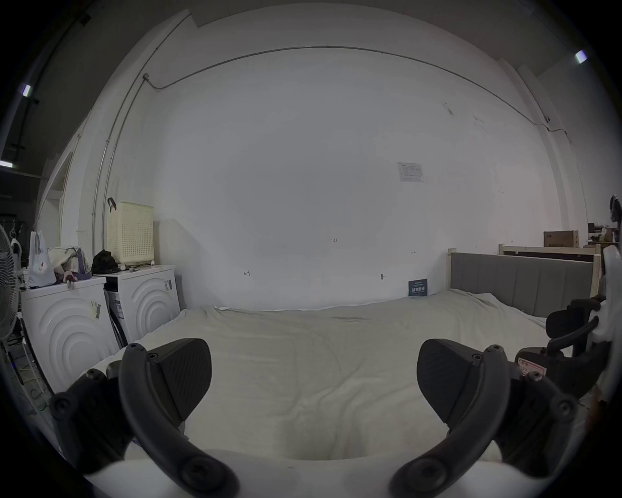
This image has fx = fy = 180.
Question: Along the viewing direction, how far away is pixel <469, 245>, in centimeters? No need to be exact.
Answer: 125 cm, roughly.

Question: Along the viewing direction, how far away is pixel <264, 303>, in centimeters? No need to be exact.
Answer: 129 cm, roughly.

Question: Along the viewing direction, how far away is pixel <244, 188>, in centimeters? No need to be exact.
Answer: 129 cm, roughly.

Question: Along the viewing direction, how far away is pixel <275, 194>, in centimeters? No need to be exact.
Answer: 128 cm, roughly.

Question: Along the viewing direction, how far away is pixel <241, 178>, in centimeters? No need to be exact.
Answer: 129 cm, roughly.

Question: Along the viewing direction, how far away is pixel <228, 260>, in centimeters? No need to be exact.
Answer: 130 cm, roughly.

